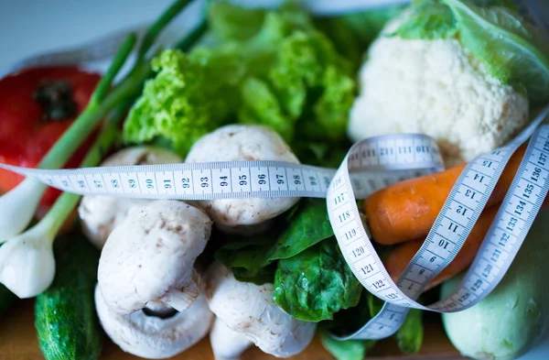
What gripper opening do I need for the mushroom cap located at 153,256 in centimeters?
Around 6.7 cm, I'd say.
